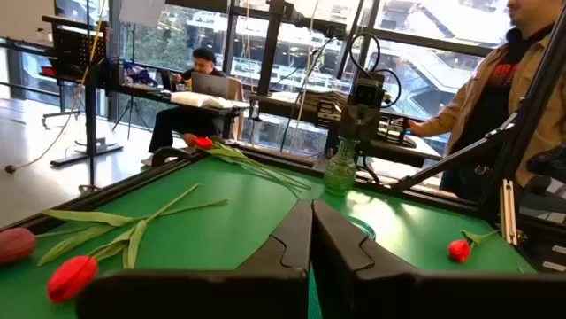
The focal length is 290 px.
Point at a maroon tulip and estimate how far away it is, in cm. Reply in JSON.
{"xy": [16, 237], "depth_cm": 29.7}
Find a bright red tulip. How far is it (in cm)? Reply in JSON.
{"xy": [73, 275], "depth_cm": 27.0}
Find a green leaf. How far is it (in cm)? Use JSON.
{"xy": [117, 221], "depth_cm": 38.8}
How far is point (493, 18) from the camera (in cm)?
295.4
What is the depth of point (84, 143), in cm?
280.4
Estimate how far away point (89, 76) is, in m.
2.02
